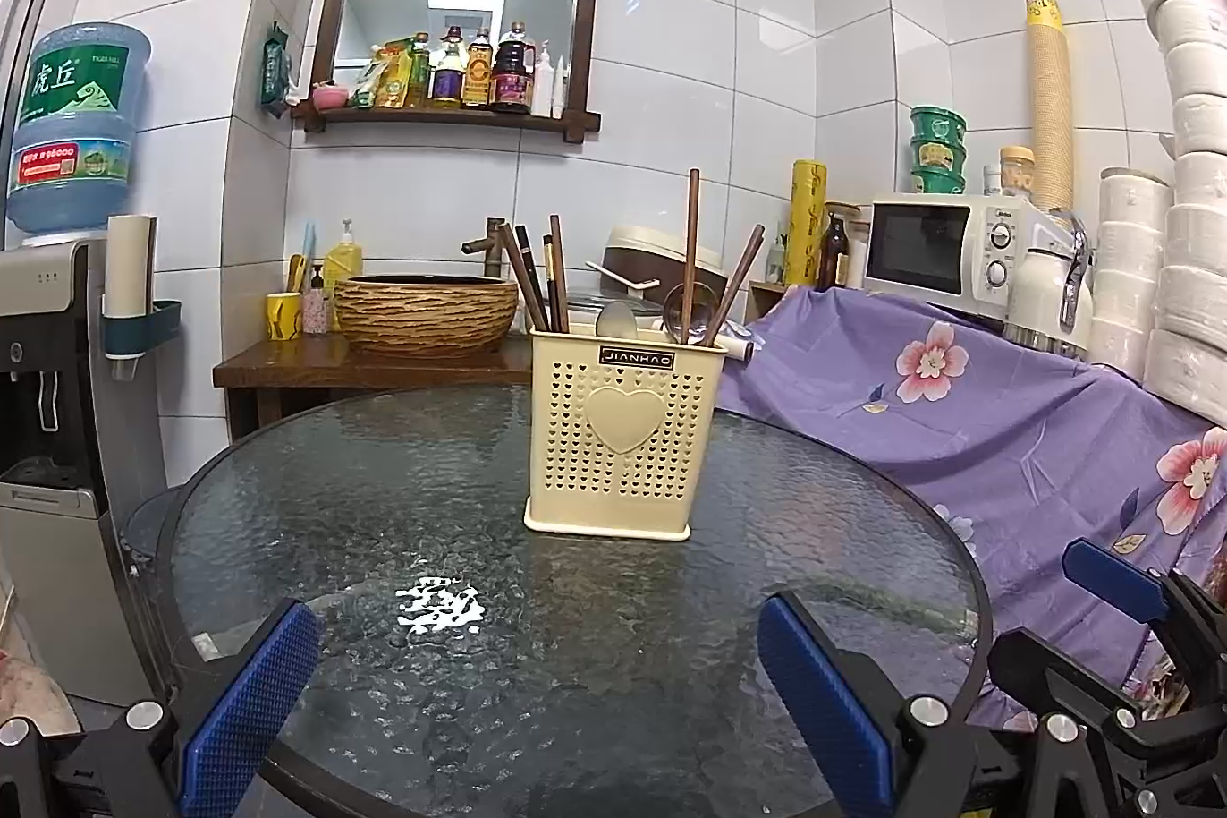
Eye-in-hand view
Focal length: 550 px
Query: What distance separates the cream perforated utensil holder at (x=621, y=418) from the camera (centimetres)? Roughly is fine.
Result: 40 cm
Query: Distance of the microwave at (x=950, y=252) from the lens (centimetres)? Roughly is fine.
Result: 83 cm
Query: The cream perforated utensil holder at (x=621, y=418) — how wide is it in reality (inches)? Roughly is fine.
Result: 5 in
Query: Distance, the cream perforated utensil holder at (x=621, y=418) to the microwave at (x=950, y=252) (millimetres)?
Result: 959 mm
